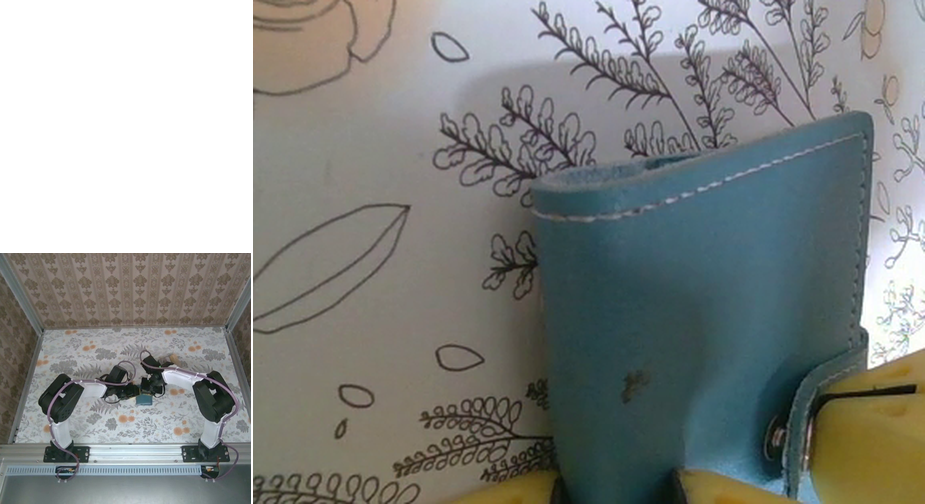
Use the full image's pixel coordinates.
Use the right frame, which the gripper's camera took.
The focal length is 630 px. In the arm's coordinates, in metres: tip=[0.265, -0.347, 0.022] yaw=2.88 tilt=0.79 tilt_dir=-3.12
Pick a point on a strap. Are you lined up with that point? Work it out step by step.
Strap: pixel (829, 375)
Spot straight below the gripper: (619, 499)
Offset right in the image: about 0.043 m
Offset up in the image: about 0.009 m
Image right, in the arm's axes = (cos(yaw), sin(yaw)) = (cos(2.88), sin(2.88)) = (-0.966, 0.259)
Image up, in the arm's axes = (-sin(yaw), cos(yaw)) = (-0.259, -0.966)
Move = offset right * image right + offset up * image up = 0.043 * (-0.966, 0.259) + 0.009 * (-0.259, -0.966) = (-0.044, 0.002) m
Goal = tip + move = (0.265, -0.347) + (-0.044, 0.002) = (0.221, -0.345) m
Length of the move = sqrt((-0.044)^2 + 0.002^2) = 0.044 m
Lined up (within 0.02 m)? 0.044 >= 0.02, so no
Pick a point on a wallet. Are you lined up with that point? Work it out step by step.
Wallet: pixel (706, 320)
Spot straight below the gripper: (619, 499)
Offset right in the image: about 0.008 m
Offset up in the image: about 0.029 m
Image right, in the arm's axes = (cos(yaw), sin(yaw)) = (cos(2.88), sin(2.88)) = (-0.966, 0.259)
Image up, in the arm's axes = (-sin(yaw), cos(yaw)) = (-0.259, -0.966)
Move = offset right * image right + offset up * image up = 0.008 * (-0.966, 0.259) + 0.029 * (-0.259, -0.966) = (-0.015, -0.026) m
Goal = tip + move = (0.265, -0.347) + (-0.015, -0.026) = (0.250, -0.373) m
Length of the move = sqrt((-0.015)^2 + (-0.026)^2) = 0.030 m
Lined up (within 0.02 m)? 0.030 >= 0.02, so no
